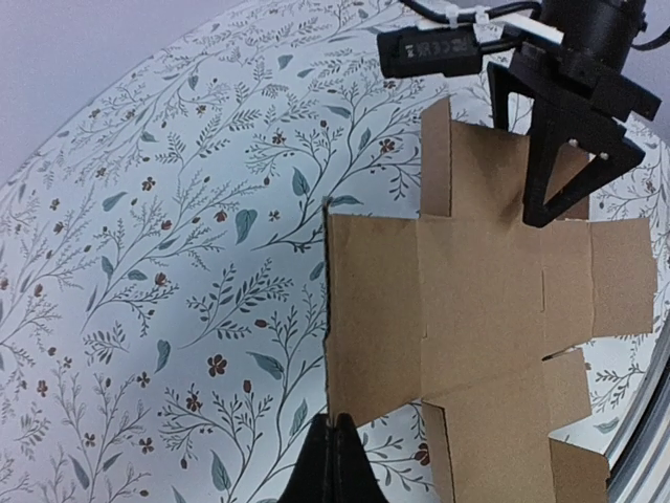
From where this photo was taken, how far away is point x=127, y=133? Round it. 37cm
I want to know how far point x=544, y=337 is from point x=211, y=186. Round it. 31cm
Which is farther from the spot the photo was taken from, point x=494, y=226 or point x=138, y=167? Point x=138, y=167
What is the distance between point x=245, y=177 and point x=169, y=413, measured point to point? Round it. 22cm
What's the length of the vector from point x=494, y=226 to point x=127, y=133? Round it. 40cm
